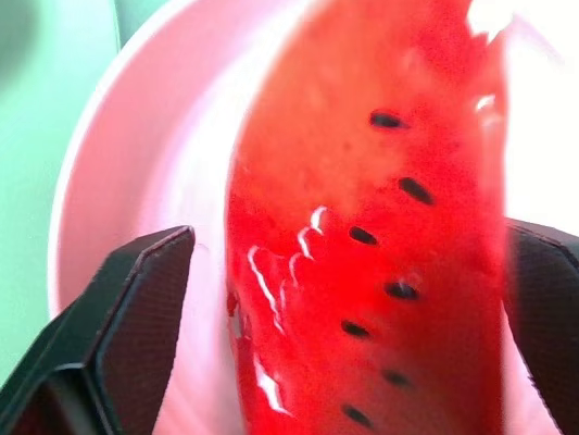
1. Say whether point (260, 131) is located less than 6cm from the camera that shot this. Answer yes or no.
no
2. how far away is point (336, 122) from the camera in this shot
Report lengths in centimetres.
8.5cm
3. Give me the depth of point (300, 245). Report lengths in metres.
0.088m
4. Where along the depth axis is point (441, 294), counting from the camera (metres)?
0.079m
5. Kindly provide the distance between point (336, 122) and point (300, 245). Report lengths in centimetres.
2.6cm
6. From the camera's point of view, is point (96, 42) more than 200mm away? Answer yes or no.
no
